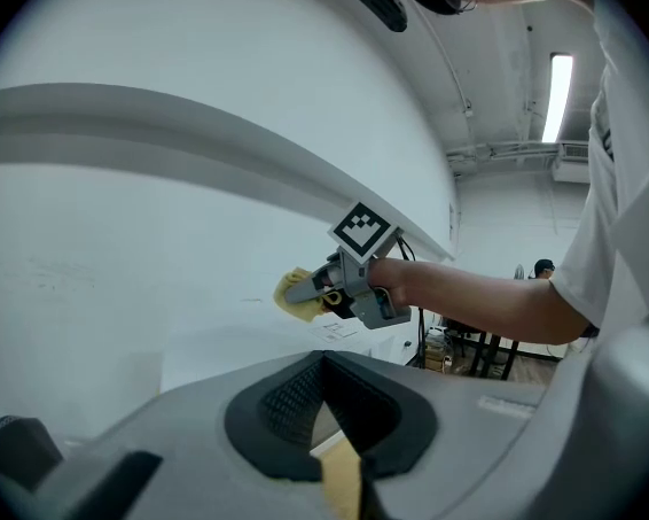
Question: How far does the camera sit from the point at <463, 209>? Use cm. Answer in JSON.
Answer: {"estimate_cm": 279.9}

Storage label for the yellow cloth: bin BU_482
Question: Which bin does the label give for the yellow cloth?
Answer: Bin BU_482

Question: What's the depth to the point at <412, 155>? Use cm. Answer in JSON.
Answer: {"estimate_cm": 113.6}

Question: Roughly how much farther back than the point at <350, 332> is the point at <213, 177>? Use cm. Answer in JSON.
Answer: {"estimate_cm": 9.9}

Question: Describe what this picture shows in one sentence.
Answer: In a white-walled room, a person's outstretched arm holds a grey gripper device with a black-and-white square marker on it, gripping a yellow cloth near the wall, while part of another gripper fills the foreground.

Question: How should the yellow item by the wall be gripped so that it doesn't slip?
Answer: Pinch a thick fold firmly

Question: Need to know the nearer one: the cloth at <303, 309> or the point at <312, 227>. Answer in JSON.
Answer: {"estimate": "cloth at <303, 309>"}

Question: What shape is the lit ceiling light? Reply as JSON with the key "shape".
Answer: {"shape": "long rectangle"}

